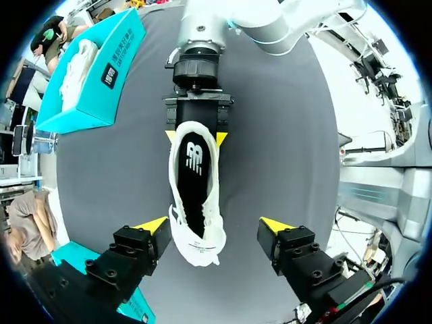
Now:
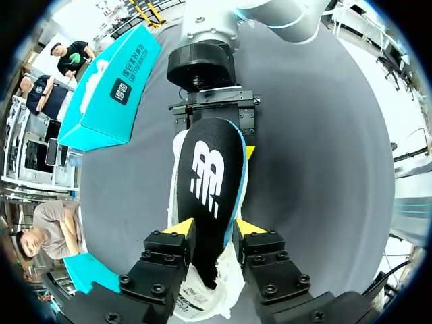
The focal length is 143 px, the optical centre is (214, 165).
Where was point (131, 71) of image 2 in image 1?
[119, 55]
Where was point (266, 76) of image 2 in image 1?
[240, 77]
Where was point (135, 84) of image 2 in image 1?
[121, 68]
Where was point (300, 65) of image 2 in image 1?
[269, 69]
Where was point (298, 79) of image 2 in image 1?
[265, 82]
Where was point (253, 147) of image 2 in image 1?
[225, 134]
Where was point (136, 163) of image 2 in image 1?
[122, 143]
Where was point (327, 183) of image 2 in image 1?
[278, 163]
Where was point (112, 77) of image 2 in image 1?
[103, 62]
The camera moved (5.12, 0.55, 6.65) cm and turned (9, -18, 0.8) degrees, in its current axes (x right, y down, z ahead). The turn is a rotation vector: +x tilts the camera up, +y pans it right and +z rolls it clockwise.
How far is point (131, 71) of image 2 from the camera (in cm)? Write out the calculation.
Match in image 1: (119, 55)
Lens distortion: too large to triangulate
Depth by eye ≈ 26.2 cm
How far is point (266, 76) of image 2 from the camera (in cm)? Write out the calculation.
Match in image 1: (240, 77)
Lens distortion: too large to triangulate
Depth by eye ≈ 23.6 cm
